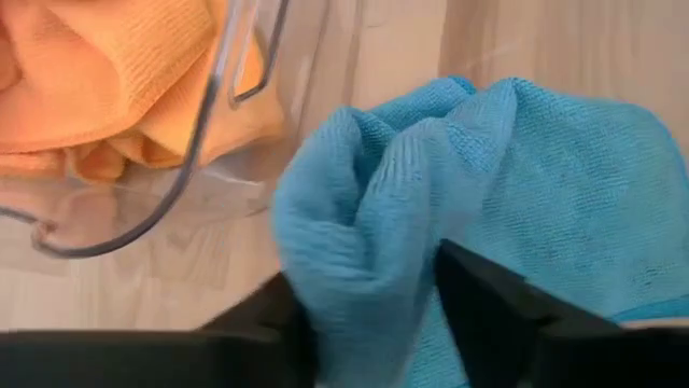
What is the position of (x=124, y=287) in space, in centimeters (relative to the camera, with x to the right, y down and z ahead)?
(-11.9, 4.8, 18.5)

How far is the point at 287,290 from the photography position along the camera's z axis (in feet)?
0.237

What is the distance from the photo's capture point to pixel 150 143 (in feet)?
0.585

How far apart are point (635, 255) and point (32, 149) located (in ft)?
0.915

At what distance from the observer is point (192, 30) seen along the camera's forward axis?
0.142 metres

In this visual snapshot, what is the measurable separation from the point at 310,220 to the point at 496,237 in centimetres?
9.9

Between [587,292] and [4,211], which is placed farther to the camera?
[4,211]

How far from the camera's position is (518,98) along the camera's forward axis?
0.141m

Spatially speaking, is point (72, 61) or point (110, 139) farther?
point (110, 139)

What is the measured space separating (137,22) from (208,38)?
2.7 centimetres

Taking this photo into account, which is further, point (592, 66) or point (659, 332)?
point (592, 66)

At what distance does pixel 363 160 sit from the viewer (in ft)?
0.343

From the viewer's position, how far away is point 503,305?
0.065m

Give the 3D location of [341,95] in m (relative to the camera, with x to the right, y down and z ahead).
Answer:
(-0.003, -0.054, 0.184)

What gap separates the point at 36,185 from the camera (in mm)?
191

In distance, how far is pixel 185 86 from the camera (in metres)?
0.153

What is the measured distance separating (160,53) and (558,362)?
15.8cm
